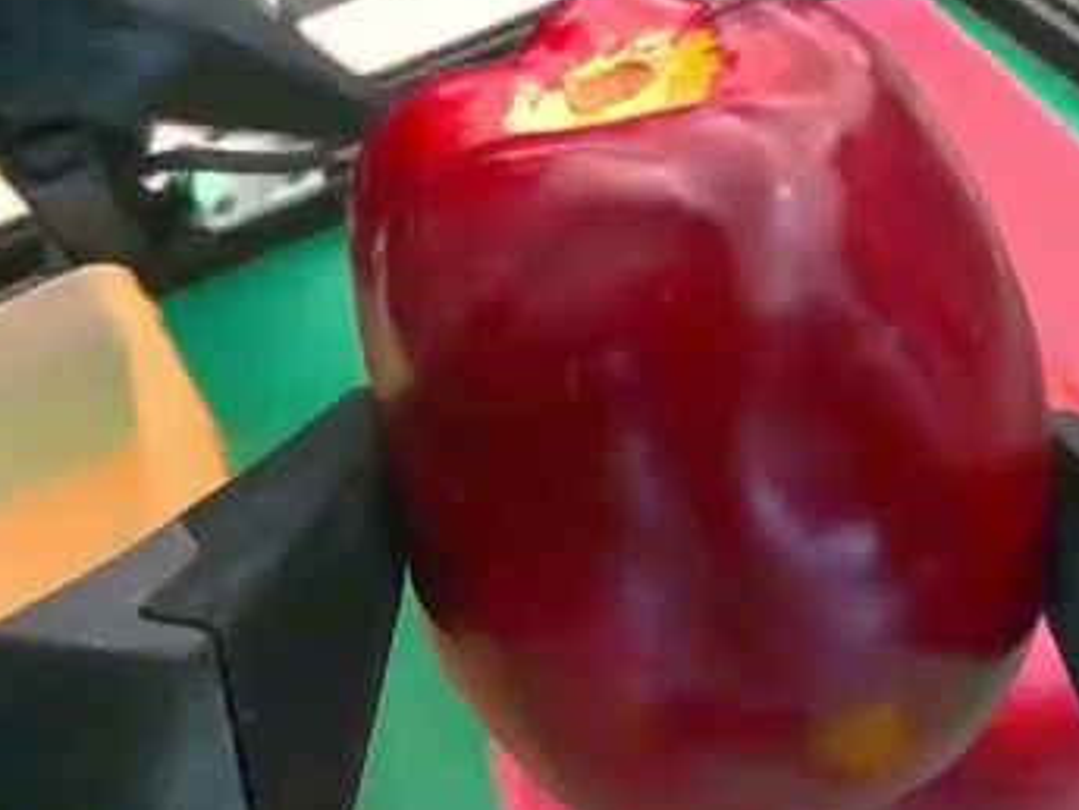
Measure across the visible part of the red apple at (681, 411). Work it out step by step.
True span ≈ 5.8 cm
Edge pixels: (394, 477), (1030, 333)
Apparent span = √((1030 - 394)² + (477 - 333)²) = 652 px
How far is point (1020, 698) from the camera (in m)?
0.180
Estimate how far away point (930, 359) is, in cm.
8.1
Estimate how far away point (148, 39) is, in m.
0.146
